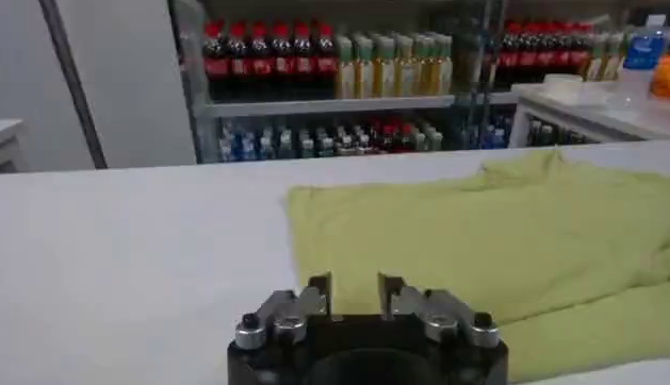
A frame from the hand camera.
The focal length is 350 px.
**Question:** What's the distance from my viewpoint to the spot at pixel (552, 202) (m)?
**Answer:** 0.42 meters

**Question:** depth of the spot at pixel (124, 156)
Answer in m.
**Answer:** 1.76 meters

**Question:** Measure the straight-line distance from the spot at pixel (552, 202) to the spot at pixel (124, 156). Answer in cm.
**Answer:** 189 centimeters

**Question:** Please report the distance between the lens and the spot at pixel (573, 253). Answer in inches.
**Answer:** 13 inches

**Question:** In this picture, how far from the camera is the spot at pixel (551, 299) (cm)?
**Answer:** 28 centimeters

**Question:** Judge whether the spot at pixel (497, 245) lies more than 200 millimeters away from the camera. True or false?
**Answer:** true

